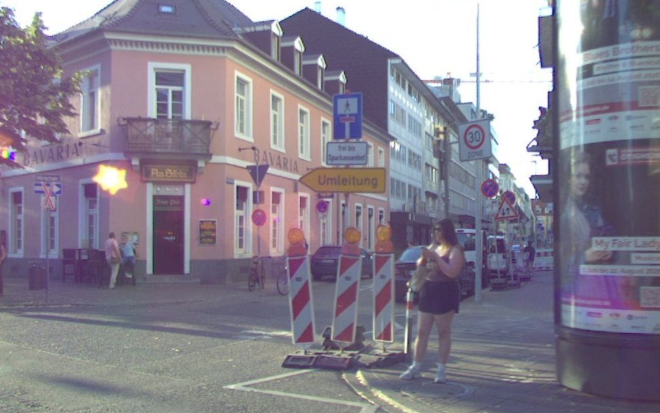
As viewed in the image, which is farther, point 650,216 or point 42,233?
point 42,233

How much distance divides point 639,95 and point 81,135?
22.0 meters

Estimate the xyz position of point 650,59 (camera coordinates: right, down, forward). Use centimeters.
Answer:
(284, -126, 595)

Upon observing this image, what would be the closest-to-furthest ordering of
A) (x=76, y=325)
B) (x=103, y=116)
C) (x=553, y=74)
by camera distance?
(x=553, y=74), (x=76, y=325), (x=103, y=116)

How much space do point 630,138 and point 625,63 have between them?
67 cm

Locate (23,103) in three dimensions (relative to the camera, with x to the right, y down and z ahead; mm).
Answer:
(-9585, -3106, 21492)

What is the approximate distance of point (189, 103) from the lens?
23818mm

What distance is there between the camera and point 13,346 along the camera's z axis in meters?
10.0

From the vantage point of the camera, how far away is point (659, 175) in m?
5.82

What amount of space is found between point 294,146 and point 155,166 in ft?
26.6

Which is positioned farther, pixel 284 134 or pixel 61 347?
pixel 284 134

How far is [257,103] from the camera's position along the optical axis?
26579 millimetres

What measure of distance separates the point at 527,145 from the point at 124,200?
50.9ft

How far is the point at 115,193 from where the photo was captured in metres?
23.0

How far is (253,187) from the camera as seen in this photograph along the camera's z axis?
1024 inches

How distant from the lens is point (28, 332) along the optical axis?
39.1 ft

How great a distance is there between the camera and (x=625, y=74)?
602 cm

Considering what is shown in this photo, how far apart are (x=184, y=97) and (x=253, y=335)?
47.9 feet

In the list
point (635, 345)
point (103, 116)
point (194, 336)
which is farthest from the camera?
point (103, 116)

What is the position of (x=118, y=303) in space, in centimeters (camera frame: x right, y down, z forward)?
(-585, 261, 1873)

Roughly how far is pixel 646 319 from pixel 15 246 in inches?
1089

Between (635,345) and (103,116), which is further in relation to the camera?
(103,116)

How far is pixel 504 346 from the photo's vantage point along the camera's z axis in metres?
9.21
